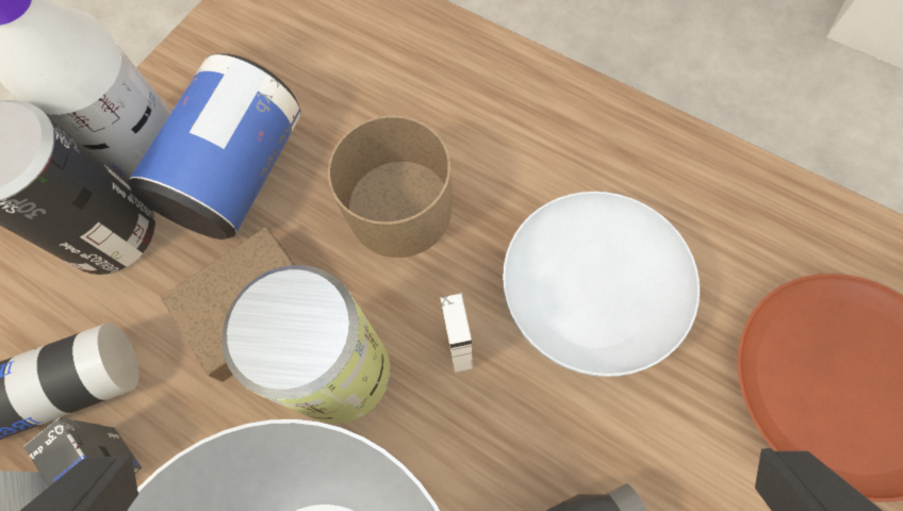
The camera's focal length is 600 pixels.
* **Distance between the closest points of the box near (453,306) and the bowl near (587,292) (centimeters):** 3
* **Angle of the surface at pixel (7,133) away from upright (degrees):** 90
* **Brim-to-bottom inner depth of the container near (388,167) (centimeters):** 6
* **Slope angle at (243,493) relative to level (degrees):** 67
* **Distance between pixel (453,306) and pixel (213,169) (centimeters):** 18
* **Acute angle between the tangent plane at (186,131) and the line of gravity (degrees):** 88
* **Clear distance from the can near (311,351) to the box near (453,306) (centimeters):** 4
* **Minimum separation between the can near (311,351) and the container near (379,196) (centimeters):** 5
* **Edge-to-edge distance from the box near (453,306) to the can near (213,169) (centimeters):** 16
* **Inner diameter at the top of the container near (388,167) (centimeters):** 8
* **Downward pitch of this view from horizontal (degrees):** 69
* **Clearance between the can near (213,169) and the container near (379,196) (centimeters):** 5
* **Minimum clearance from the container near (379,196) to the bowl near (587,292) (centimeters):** 5
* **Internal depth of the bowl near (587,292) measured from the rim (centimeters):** 3
